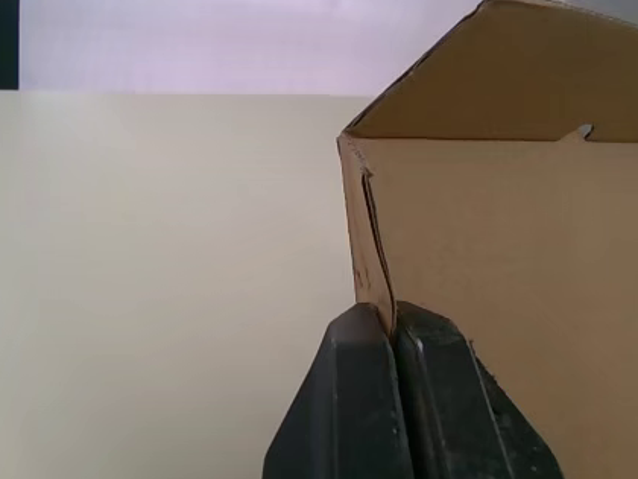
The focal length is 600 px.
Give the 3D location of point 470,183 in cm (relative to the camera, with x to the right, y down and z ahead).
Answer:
(3.5, -1.3, 13.8)

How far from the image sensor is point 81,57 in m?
0.627

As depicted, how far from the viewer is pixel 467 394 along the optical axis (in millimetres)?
67

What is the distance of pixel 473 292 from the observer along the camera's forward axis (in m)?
0.136

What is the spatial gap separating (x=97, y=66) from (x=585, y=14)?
2.061 feet

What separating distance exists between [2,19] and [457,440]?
2.016ft

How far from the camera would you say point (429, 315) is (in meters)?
0.082

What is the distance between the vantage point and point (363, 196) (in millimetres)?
92

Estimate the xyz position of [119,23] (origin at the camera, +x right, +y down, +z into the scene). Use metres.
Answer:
(-0.209, -0.226, 0.638)

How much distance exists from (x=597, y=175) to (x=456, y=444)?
0.485ft

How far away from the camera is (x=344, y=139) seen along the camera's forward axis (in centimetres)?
10.4

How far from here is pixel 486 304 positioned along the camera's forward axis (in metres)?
0.139

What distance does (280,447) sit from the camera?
0.064m

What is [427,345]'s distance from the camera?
7.5cm

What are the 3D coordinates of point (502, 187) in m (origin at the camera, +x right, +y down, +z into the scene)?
(0.045, -0.013, 0.147)
